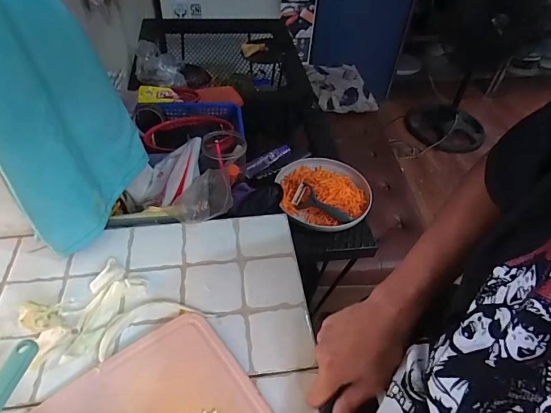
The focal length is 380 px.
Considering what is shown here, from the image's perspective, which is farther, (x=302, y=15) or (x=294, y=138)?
(x=302, y=15)

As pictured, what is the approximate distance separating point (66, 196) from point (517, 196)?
52.8 centimetres

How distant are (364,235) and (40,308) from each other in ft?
2.03

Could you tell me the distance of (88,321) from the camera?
479mm

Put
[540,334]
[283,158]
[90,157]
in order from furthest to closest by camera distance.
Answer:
[283,158] > [90,157] > [540,334]

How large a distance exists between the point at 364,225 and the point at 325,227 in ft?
0.35

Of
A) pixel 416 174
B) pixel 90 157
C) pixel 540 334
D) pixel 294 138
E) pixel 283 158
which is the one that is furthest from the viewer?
pixel 416 174

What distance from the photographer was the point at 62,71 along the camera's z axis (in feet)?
1.48

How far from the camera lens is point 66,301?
0.49 m

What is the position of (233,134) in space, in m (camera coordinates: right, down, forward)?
(-0.092, -0.158, 0.817)

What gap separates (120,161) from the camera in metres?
0.58

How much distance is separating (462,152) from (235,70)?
1.49m

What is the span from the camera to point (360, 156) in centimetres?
150.1

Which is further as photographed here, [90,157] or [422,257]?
[90,157]

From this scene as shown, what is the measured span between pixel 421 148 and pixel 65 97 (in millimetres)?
2259

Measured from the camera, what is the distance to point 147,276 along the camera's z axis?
1.746 feet

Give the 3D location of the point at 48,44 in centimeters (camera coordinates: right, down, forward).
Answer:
(-26.2, -18.7, 42.3)

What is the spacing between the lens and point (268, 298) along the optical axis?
526mm

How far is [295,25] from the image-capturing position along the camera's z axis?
2003 millimetres

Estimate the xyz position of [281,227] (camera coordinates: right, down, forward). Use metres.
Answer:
(0.009, 0.033, 0.608)

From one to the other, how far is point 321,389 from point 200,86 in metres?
1.00

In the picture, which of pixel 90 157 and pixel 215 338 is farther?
pixel 90 157

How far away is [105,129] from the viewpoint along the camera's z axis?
1.780 ft
